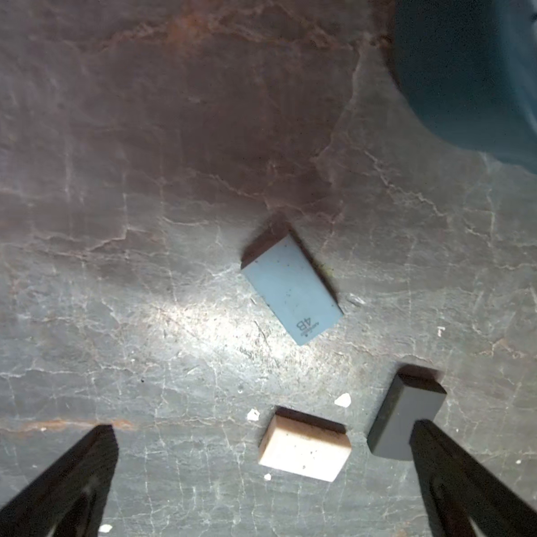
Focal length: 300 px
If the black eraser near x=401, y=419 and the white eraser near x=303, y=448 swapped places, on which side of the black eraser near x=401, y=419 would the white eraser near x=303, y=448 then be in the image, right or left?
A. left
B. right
B.
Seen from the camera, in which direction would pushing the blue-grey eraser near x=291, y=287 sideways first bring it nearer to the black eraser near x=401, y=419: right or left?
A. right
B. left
A.
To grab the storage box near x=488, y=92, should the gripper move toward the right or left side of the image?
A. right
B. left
A.
